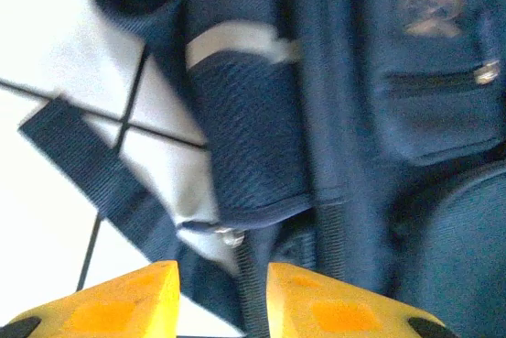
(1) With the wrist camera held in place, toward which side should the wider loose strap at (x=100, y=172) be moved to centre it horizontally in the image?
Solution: right
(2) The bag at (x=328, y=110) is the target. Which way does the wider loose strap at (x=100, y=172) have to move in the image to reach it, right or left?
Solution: right
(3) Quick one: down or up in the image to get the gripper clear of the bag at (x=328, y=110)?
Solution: down
